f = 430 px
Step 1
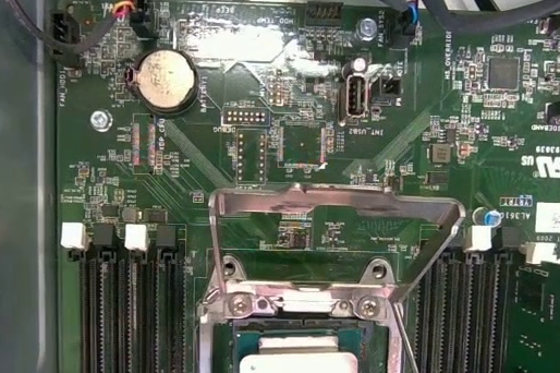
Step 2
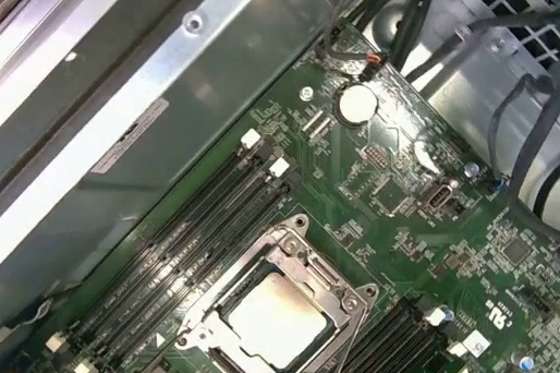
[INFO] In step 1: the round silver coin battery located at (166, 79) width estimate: 2 cm
